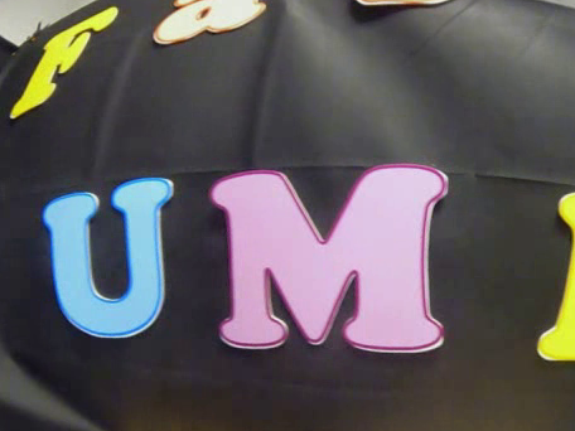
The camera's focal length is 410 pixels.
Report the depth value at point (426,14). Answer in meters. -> 0.574
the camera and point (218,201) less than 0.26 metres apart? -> no
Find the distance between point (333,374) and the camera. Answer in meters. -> 0.585
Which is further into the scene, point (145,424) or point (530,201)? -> point (145,424)
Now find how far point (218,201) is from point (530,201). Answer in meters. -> 0.466
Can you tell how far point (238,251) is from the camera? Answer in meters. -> 0.619
